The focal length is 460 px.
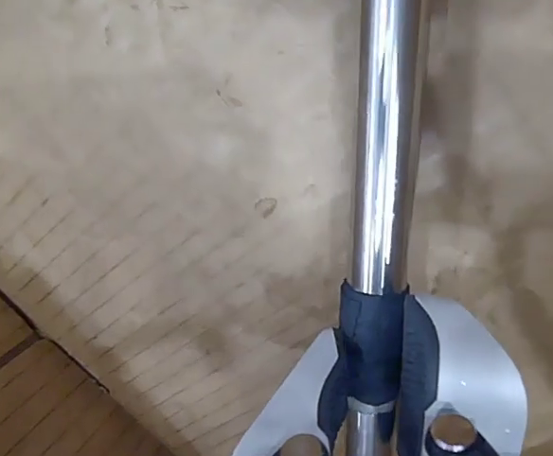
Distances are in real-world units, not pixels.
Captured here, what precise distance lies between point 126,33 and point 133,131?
0.03m

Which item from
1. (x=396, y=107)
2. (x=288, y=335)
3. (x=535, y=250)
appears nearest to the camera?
(x=396, y=107)

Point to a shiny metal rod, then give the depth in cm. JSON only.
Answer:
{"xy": [387, 93], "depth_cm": 9.5}

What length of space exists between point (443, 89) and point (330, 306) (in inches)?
2.84

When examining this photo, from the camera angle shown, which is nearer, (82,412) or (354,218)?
(354,218)

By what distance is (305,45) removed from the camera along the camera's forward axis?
122 mm

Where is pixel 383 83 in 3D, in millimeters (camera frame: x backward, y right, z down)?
(-94, 20, -28)

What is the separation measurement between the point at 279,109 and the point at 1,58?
0.08 metres

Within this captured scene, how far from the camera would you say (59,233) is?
0.17 meters

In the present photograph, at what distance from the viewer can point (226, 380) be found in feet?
0.55

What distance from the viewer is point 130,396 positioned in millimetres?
184

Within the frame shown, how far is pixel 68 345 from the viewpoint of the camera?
18.3cm

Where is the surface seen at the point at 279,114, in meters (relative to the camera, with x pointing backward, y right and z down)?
(-0.130, 0.000, -0.028)

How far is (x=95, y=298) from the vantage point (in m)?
0.17

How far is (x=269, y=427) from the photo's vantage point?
0.09m

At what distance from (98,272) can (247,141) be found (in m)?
0.07

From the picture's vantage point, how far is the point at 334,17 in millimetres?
118

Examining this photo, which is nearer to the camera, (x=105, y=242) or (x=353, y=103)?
(x=353, y=103)
